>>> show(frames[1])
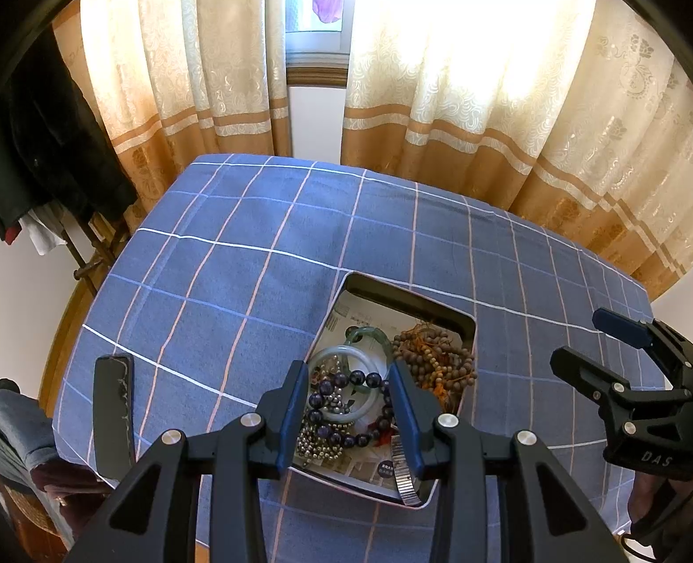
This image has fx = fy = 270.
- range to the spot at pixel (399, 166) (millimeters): 699
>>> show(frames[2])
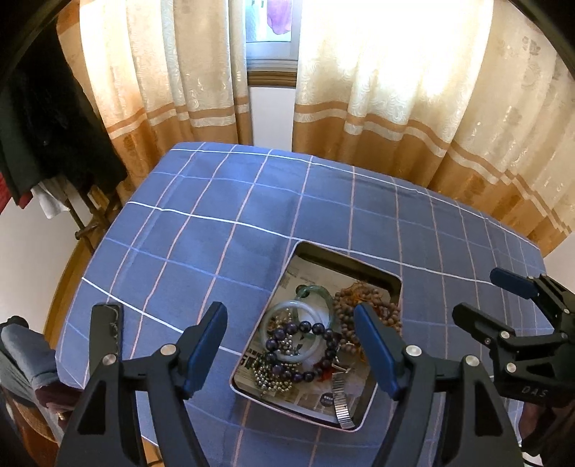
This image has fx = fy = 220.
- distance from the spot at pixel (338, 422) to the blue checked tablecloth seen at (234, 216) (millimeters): 333
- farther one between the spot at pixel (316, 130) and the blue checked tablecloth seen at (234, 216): spot at pixel (316, 130)
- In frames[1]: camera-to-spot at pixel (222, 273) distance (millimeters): 318
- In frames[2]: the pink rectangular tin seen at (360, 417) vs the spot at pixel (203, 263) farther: spot at pixel (203, 263)
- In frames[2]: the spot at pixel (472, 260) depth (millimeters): 327
